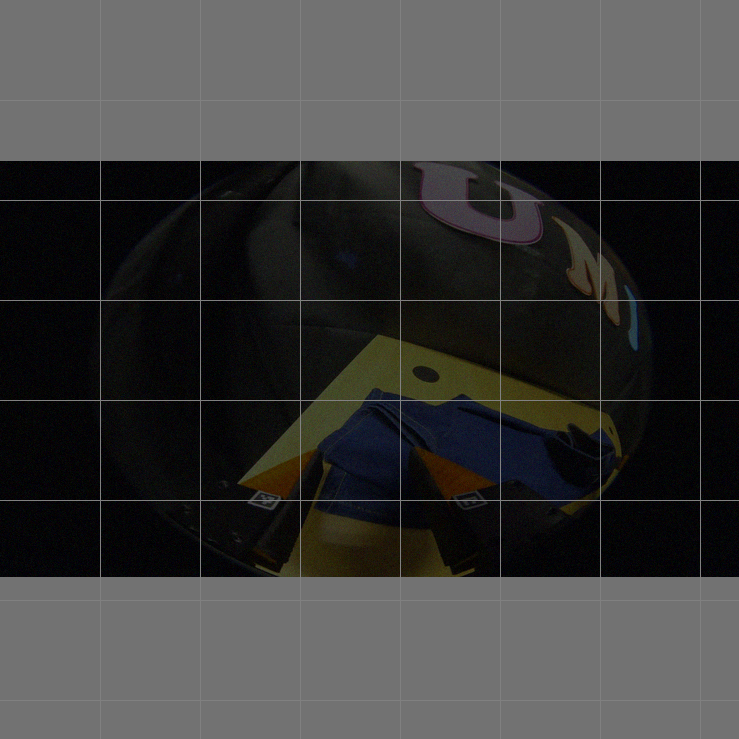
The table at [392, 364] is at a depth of 36.0 centimetres.
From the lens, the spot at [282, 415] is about 61.0 centimetres away.
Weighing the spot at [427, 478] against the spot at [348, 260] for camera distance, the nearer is the spot at [427, 478].
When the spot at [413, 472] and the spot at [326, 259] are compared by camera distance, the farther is the spot at [326, 259].
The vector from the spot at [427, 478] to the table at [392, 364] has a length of 27.9 centimetres.
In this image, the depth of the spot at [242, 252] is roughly 33.5 centimetres.
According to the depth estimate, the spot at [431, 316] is 39.5 centimetres from the camera.
